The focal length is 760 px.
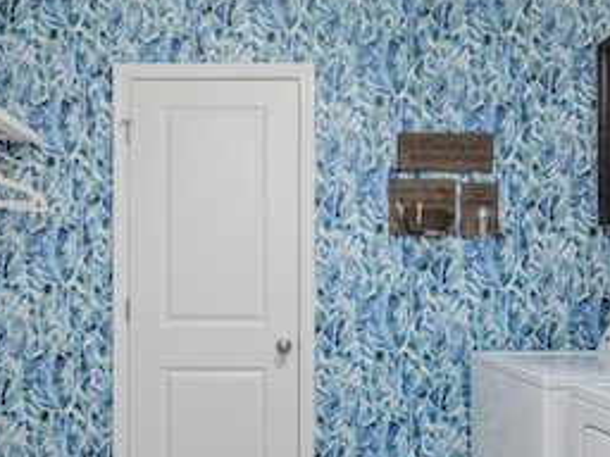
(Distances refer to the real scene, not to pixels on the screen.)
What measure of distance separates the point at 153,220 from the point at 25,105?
72 centimetres

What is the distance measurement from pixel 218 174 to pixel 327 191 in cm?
47

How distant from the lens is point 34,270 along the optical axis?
3.15 m

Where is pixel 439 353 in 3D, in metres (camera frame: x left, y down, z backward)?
(-0.57, 0.54, -3.20)

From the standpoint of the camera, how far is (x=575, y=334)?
3242mm

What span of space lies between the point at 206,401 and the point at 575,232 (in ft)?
5.68

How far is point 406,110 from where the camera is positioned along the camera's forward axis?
3.28 m

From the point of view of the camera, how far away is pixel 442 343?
320 centimetres

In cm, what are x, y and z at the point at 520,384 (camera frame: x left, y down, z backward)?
(-71, 52, -248)

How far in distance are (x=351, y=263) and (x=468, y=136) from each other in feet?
2.38

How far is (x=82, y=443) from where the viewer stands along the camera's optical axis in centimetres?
310

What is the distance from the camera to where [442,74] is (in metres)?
3.30

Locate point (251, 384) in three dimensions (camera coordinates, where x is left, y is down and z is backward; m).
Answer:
(0.23, 0.67, -3.17)

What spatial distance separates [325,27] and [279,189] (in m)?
0.71

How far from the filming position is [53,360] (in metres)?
3.12

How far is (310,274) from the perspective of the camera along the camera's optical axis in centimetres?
320

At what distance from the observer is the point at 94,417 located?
3114 millimetres

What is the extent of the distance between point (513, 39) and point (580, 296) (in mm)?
1124
